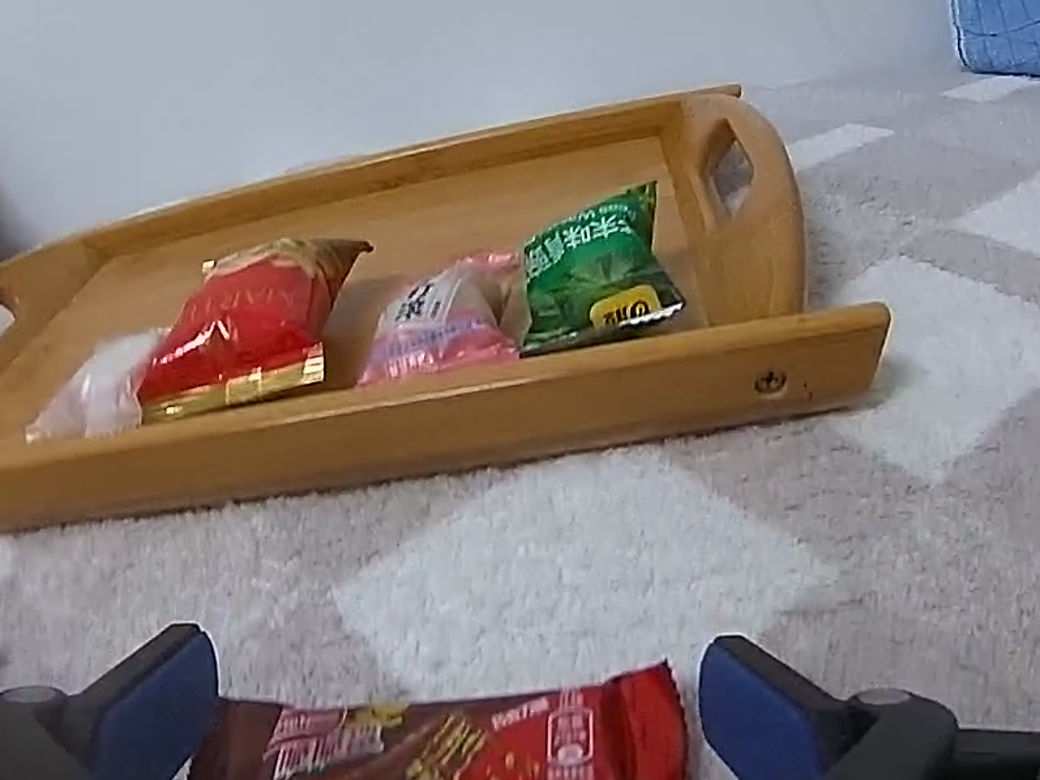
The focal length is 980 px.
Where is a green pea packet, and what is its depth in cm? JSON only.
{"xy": [591, 273], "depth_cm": 26.9}
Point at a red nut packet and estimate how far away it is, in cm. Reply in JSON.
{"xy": [563, 762], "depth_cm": 15.9}
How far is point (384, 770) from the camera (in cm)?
16.5
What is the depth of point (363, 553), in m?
0.243
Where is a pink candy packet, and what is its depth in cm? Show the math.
Pixel: (454, 315)
Opposite edges: (379, 326), (520, 302)
Size in pixels = √((520 - 379)² + (326 - 302)²) = 143 px
True size ≈ 4.1 cm
Distance = focal length × true size / size in pixels = 980 × 4.1 / 143 = 28.1 cm
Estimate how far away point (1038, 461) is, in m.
0.204
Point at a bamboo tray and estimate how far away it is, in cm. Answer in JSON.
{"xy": [744, 345], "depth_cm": 22.7}
